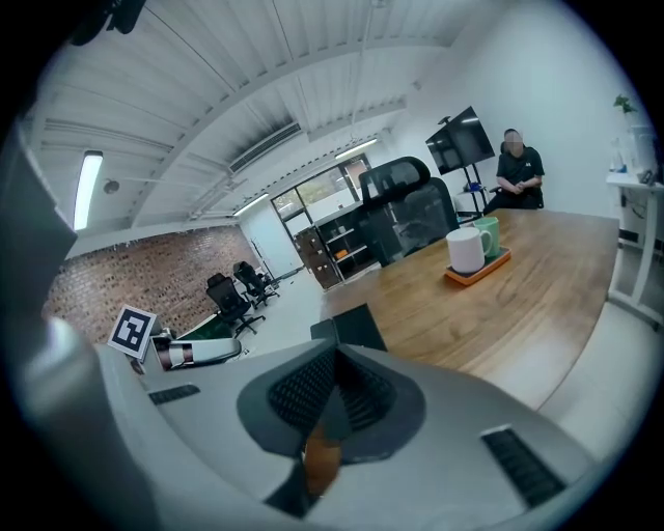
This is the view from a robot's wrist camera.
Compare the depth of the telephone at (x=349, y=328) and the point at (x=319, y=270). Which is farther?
That's the point at (x=319, y=270).

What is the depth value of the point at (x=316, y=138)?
It's about 8.2 feet away.

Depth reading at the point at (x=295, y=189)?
Estimated at 13.0 feet.

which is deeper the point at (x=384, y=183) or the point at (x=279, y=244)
I'd go with the point at (x=279, y=244).

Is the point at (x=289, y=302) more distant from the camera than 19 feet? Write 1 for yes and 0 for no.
0

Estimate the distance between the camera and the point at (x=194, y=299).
Approximately 7.7 feet.

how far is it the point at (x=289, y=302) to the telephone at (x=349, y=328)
I'd say 8.8 feet.

